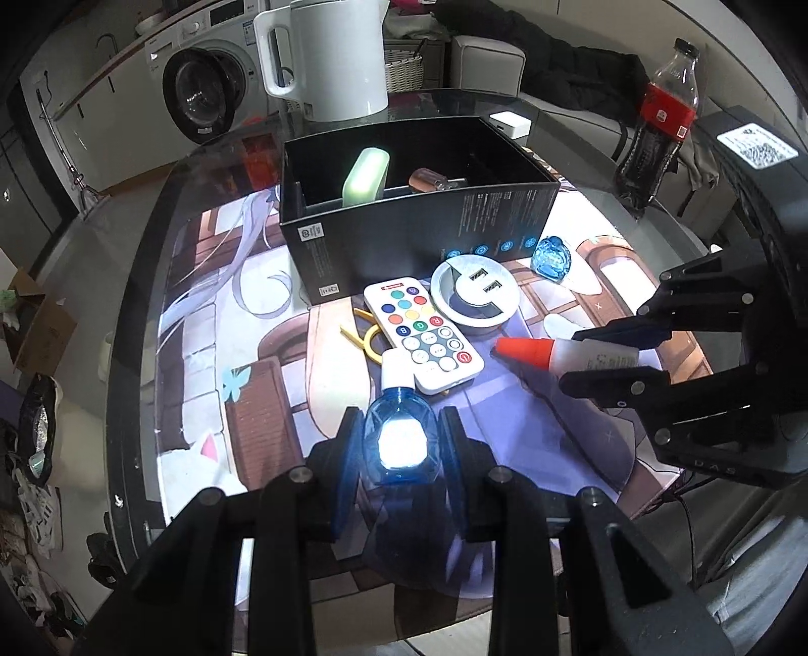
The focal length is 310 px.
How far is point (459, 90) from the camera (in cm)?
48.3
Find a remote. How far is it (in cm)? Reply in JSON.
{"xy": [421, 335], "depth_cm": 17.6}
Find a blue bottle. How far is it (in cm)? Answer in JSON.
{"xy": [398, 439], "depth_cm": 11.0}
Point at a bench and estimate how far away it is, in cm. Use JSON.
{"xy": [151, 282], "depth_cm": 23.2}
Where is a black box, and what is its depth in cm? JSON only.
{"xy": [418, 236], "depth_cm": 18.1}
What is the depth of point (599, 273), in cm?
22.5
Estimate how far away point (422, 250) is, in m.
0.192
